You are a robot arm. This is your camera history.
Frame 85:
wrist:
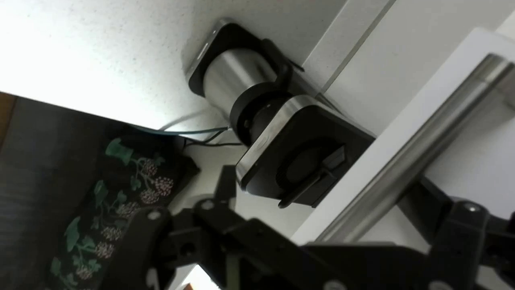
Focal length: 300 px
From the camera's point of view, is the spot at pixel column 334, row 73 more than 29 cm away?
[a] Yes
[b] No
[a] Yes

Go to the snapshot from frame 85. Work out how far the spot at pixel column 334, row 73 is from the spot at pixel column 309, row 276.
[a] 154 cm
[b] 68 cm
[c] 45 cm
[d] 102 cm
[b] 68 cm

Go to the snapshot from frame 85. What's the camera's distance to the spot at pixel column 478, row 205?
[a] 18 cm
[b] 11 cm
[b] 11 cm

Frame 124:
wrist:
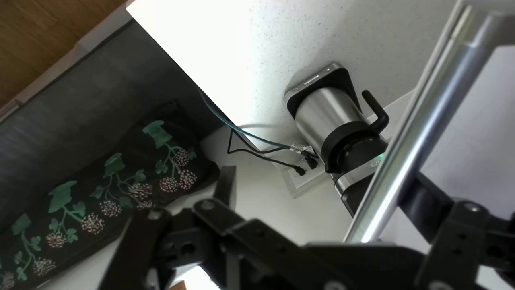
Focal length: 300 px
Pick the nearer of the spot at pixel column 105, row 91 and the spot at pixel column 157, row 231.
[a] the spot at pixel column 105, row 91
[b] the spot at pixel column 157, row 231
[b] the spot at pixel column 157, row 231

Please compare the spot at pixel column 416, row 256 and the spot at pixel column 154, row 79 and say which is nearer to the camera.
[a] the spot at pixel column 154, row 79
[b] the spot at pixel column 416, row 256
[b] the spot at pixel column 416, row 256

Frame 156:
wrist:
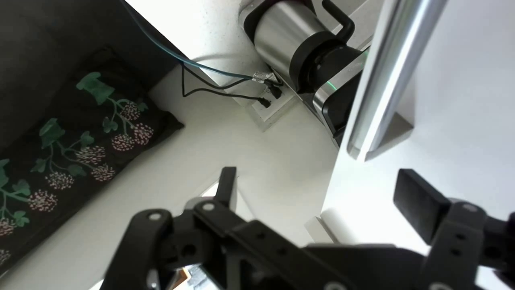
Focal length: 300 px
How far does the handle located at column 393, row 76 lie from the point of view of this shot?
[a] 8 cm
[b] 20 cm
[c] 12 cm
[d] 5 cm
[c] 12 cm

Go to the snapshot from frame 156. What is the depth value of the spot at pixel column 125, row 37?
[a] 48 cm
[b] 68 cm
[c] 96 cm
[c] 96 cm

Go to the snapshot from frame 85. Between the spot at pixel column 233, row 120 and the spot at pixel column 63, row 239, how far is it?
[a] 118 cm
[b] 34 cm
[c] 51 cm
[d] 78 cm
[a] 118 cm

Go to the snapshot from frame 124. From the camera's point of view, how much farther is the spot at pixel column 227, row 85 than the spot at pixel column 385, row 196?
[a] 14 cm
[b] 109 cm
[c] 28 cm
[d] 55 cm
[d] 55 cm

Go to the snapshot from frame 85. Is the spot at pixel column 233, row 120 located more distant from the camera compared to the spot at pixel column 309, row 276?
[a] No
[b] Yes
[b] Yes

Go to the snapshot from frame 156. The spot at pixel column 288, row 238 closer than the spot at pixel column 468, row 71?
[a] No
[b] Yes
[a] No

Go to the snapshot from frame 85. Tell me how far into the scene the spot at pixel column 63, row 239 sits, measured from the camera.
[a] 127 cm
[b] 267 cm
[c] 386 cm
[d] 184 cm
[a] 127 cm

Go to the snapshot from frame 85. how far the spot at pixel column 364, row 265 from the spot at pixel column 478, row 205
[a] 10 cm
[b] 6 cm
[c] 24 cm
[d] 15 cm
[b] 6 cm

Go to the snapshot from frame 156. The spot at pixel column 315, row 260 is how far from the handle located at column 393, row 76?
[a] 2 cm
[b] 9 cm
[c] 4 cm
[b] 9 cm

